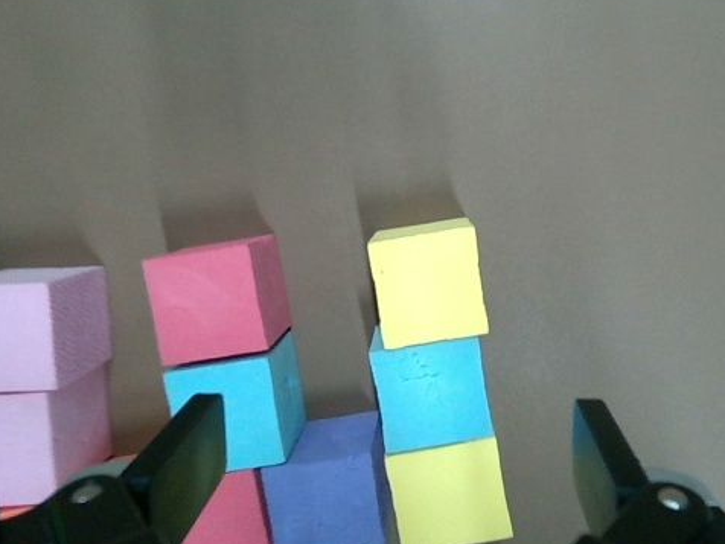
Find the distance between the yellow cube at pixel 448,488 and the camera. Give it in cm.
Close to 32.3 cm.
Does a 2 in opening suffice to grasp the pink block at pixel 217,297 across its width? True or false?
False.
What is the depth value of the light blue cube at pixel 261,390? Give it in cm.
It's 32.1 cm away.
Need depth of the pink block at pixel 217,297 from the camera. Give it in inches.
About 12.5 in from the camera.
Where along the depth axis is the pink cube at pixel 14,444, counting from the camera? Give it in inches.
Its depth is about 12.6 in.
